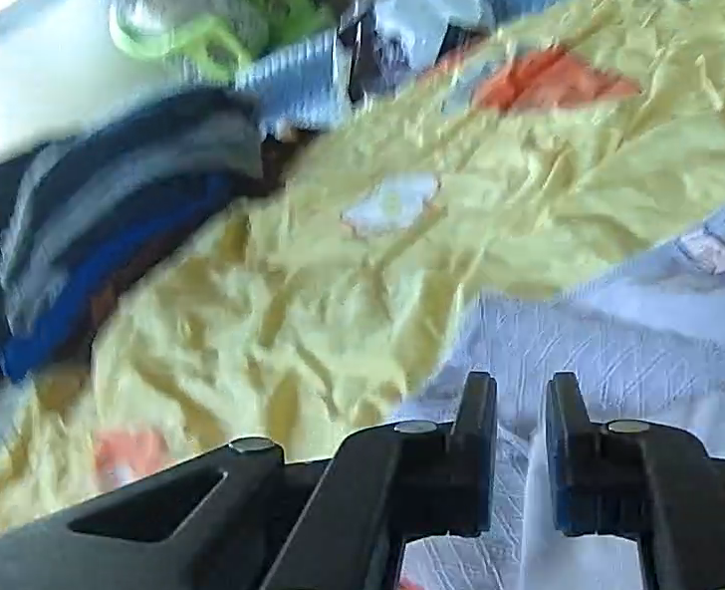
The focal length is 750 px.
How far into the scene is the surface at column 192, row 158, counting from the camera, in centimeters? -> It's roughly 55.4 centimetres from the lens.
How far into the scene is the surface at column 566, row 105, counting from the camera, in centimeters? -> It's roughly 44.2 centimetres from the lens.
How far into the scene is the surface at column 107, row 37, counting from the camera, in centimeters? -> It's roughly 218.1 centimetres from the lens.
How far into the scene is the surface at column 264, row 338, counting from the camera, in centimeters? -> It's roughly 40.2 centimetres from the lens.
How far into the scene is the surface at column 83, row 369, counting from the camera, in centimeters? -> It's roughly 61.3 centimetres from the lens.
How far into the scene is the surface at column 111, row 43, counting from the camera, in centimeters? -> It's roughly 217.1 centimetres from the lens.
